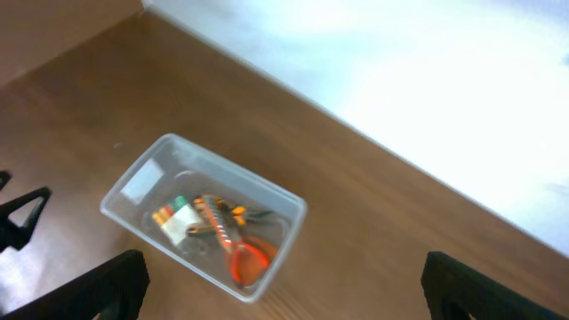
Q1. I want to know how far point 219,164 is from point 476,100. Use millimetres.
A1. roughly 466mm

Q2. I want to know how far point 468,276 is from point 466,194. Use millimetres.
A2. roughly 642mm

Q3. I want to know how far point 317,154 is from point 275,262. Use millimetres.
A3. roughly 263mm

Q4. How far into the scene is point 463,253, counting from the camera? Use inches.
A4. roughly 21.6in

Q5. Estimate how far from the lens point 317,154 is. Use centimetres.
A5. roughly 66.7cm

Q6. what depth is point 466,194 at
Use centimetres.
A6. roughly 61.2cm

